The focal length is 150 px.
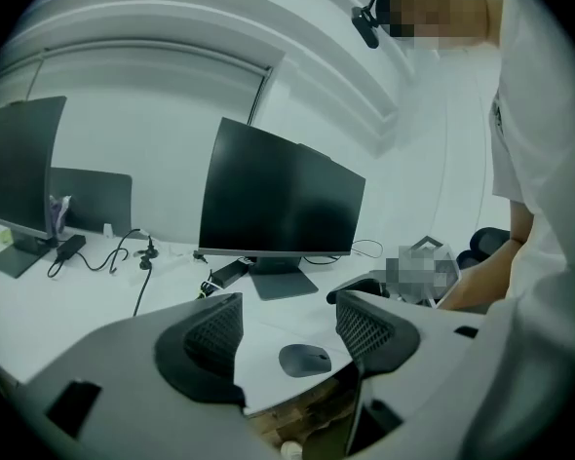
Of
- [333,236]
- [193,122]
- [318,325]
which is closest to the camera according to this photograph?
[318,325]

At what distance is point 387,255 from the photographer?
3.394 feet

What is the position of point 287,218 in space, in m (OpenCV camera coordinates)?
(0.001, -0.032, 0.413)

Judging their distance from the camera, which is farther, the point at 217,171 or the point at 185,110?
the point at 185,110

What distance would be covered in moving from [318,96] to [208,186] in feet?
2.876

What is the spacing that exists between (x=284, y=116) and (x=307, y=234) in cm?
63.7

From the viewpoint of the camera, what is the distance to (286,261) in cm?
55.7

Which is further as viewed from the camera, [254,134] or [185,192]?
[185,192]

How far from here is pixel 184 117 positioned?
0.572 m

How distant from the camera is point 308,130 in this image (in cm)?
73.0

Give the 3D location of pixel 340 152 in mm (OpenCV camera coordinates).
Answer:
(358, -525, 881)

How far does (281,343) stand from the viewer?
27.9 centimetres

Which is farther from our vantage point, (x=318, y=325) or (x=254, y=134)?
(x=318, y=325)

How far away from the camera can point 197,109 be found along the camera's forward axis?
586mm

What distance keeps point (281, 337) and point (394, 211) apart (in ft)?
3.878

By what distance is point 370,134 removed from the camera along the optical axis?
960 mm

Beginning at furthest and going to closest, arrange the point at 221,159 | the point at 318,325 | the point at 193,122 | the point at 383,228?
1. the point at 383,228
2. the point at 193,122
3. the point at 318,325
4. the point at 221,159

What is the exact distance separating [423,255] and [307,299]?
0.368 metres

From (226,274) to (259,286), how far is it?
109mm

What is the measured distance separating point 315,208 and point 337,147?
67.5 centimetres

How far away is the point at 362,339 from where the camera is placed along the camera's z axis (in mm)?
64

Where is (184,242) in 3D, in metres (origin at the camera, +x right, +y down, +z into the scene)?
(-0.601, 0.076, 0.764)

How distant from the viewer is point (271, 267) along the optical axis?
531 millimetres
